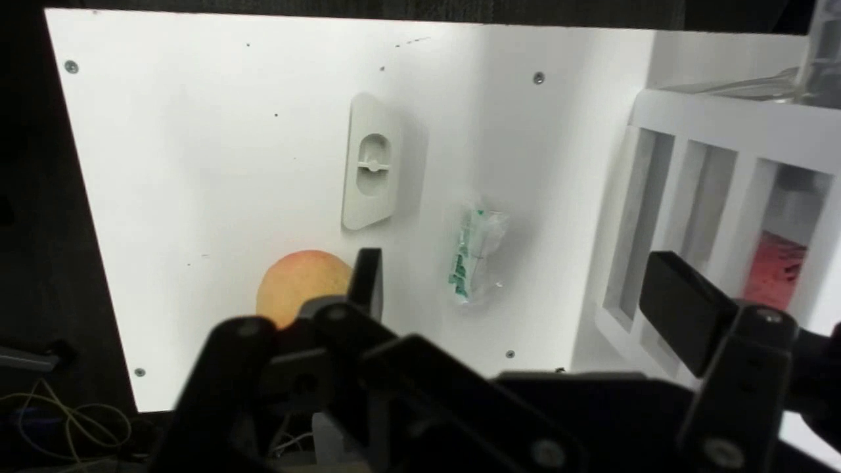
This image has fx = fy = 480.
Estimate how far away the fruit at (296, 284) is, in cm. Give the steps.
Actual size ≈ 6.2 cm
Endpoints: (256, 307), (341, 260)
Size in the image = sqrt((341 - 256)^2 + (307 - 260)^2) = 97 px
Depth = focal length * actual size / size in the image = 480 * 6.2 / 97 = 30.7 cm
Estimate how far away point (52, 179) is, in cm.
98.5
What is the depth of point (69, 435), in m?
1.19
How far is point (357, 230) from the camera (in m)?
0.35
